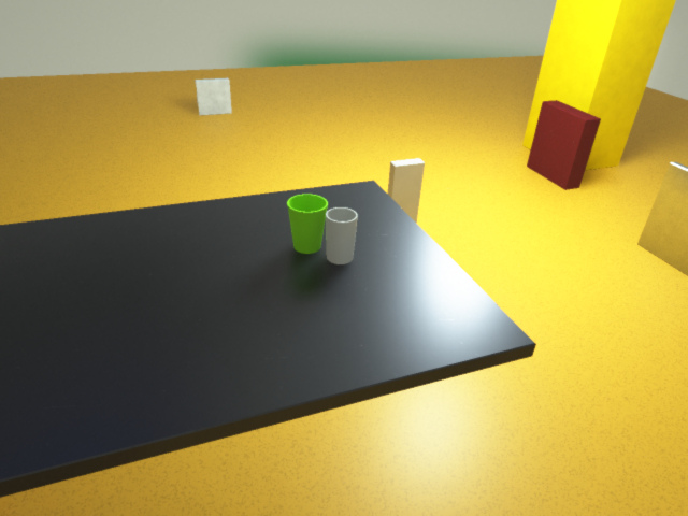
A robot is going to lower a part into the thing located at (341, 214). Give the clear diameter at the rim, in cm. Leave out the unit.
5.4
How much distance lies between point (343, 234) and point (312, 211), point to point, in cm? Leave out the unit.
11.5
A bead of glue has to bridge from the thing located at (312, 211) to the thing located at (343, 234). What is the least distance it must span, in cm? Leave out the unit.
0.7
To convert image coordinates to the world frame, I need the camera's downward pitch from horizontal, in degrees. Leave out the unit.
33
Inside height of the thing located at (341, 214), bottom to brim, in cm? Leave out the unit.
9.3
